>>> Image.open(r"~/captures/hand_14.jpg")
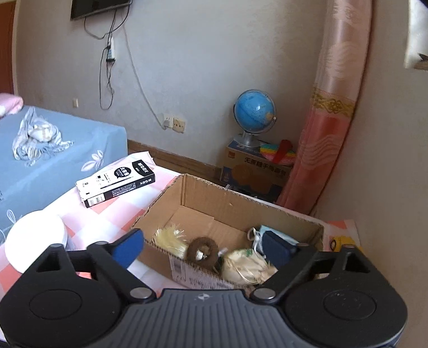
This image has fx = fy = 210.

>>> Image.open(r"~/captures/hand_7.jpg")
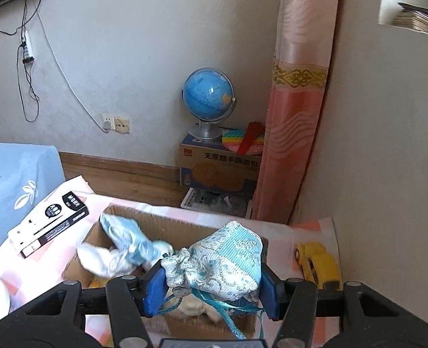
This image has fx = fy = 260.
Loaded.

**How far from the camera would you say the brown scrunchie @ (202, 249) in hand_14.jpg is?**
263 millimeters

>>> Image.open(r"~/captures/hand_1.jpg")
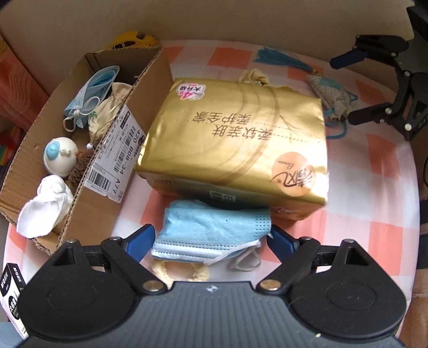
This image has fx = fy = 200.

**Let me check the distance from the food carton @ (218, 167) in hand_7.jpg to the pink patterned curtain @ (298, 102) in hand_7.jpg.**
450 millimeters

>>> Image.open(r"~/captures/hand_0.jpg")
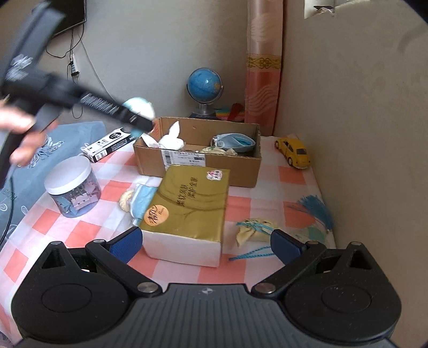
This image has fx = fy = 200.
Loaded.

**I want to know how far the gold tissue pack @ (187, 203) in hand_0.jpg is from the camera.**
234 millimeters

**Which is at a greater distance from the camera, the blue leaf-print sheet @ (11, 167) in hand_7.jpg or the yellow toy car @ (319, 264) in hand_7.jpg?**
The blue leaf-print sheet

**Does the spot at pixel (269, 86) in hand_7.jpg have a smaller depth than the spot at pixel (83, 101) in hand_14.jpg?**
Yes

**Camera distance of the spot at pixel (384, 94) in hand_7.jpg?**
311 millimeters

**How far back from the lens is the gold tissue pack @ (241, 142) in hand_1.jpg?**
127 millimeters

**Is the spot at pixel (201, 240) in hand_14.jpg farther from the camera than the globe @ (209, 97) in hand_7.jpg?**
No

